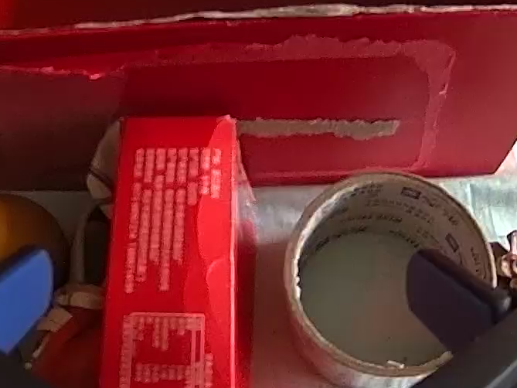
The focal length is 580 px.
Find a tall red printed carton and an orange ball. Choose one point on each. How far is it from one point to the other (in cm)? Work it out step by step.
Tall red printed carton: pixel (175, 265), depth: about 19.2 cm
Orange ball: pixel (1, 234), depth: about 22.9 cm
Offset across the image: about 8.0 cm
Depth offset = 22.9 - 19.2 = 3.7 cm
Distance = sqrt(offset across the image^2 + depth offset^2) = sqrt(8.0^2 + 3.7^2) = 8.8 cm
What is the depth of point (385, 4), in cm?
35.5
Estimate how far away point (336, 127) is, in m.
0.242
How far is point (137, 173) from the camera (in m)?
0.211
